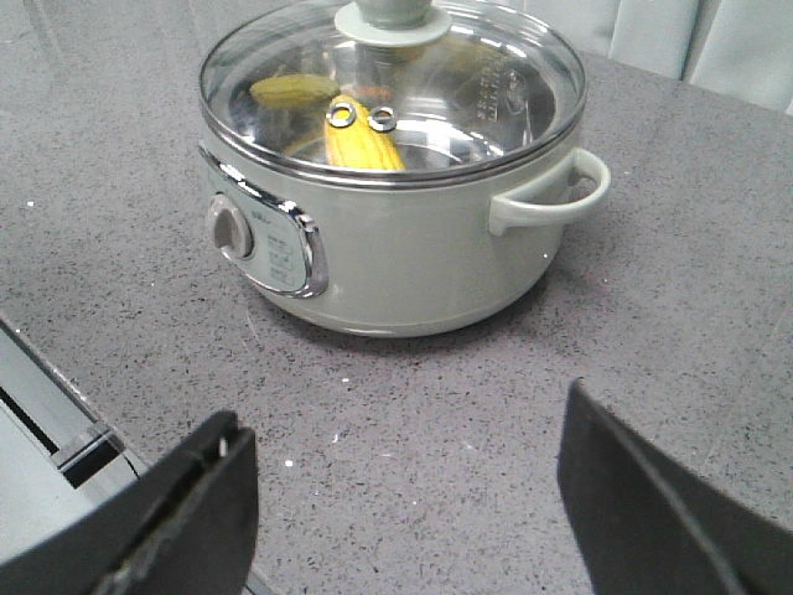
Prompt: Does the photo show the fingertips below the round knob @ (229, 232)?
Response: yes

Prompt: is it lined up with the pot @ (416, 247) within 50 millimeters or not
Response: yes

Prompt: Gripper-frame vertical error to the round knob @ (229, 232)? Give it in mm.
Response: 27 millimeters down

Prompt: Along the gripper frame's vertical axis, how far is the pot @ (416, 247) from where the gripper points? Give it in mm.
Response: 26 millimeters down

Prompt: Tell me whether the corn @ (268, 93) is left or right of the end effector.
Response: left

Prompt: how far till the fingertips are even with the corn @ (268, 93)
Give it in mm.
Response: 334 millimeters

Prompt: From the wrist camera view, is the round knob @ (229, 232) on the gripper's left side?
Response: yes

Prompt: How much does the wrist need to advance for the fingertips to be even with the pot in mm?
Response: 215 millimeters

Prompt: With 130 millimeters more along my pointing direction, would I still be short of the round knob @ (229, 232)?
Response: yes

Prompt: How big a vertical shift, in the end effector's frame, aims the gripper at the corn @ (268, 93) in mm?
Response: 46 millimeters up

